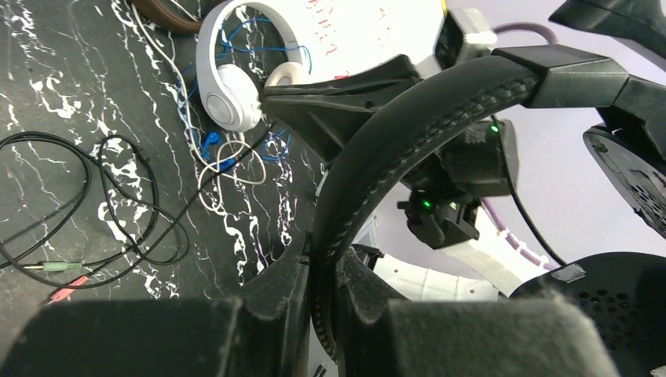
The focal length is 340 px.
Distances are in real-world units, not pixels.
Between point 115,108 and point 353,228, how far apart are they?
386 mm

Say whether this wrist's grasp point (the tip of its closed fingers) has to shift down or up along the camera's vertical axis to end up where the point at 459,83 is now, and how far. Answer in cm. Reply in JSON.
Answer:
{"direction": "up", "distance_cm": 4.6}

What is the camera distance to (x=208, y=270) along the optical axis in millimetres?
481

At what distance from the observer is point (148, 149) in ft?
1.344

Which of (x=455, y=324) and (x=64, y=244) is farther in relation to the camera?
(x=64, y=244)

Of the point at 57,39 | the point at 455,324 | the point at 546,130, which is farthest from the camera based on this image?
the point at 546,130

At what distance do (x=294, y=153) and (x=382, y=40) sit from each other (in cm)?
26.0

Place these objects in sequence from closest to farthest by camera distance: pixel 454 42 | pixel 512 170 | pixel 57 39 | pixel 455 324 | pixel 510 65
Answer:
pixel 455 324 → pixel 510 65 → pixel 454 42 → pixel 512 170 → pixel 57 39

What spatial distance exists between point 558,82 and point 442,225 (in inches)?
11.76

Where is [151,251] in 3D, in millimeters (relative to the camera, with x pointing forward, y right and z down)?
(412, -214, 73)

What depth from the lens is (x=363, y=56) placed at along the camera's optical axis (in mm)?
625

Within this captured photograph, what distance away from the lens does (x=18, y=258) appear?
0.308 metres

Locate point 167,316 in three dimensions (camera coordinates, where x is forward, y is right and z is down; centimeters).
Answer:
(3.2, -1.5, 1.2)

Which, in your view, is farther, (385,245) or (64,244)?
(385,245)

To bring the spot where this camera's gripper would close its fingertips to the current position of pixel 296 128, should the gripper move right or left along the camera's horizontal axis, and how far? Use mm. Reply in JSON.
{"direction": "left", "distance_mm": 22}

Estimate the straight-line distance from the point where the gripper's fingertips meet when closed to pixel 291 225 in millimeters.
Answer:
492

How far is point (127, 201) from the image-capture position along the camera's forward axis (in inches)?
15.33

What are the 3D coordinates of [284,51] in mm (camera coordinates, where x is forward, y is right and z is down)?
(615, -77, -255)

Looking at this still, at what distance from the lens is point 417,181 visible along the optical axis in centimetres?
34.8

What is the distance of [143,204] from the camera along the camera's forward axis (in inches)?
15.94

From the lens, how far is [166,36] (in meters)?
0.429

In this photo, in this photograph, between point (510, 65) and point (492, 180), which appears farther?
point (492, 180)

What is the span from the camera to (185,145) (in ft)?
1.481

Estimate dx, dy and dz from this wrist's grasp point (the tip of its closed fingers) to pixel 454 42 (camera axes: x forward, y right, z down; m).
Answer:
(0.101, 0.097, -0.129)

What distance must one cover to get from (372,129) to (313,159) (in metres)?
0.597

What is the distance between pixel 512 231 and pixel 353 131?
1.964ft

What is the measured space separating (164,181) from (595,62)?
436 mm
